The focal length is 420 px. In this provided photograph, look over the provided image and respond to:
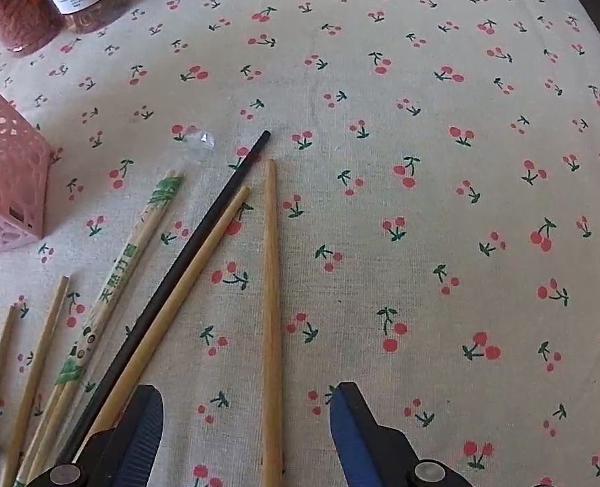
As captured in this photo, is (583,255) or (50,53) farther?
(50,53)

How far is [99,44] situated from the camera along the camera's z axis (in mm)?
254

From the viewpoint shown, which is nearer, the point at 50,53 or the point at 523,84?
the point at 523,84

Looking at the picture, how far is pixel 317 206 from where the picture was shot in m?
0.19

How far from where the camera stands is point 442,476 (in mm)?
72

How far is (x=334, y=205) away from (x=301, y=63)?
0.316 feet

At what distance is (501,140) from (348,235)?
10.2 centimetres

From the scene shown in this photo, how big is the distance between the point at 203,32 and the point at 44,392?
0.24m

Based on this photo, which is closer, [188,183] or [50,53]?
[188,183]

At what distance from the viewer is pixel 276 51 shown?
9.17 inches

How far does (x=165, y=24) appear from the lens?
0.25m

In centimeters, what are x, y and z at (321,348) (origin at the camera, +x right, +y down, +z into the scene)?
(0.9, 4.2, 16.6)

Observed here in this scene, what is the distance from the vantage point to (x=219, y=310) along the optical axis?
176 millimetres

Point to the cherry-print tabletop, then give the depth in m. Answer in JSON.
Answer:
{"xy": [448, 83], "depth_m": 0.216}

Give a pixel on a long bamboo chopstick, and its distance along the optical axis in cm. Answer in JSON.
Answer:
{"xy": [269, 286], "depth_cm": 17.4}

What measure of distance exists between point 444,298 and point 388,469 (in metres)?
0.11

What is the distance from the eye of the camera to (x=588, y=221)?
0.585 feet

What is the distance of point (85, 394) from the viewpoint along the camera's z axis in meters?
0.16

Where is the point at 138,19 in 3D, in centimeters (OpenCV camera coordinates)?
(-11.2, -17.0, 26.0)
